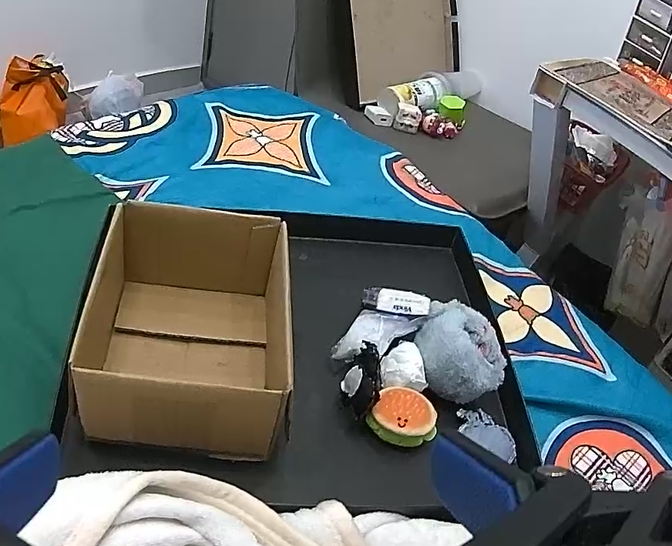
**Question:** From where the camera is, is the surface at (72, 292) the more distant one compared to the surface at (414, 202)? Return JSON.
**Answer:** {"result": false}

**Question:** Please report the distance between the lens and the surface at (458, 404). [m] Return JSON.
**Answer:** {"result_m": 0.498}

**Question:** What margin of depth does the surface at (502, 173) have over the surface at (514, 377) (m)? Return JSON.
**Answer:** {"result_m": 0.417}

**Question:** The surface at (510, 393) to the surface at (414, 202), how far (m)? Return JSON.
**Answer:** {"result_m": 0.302}

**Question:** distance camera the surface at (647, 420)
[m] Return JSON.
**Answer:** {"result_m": 0.517}

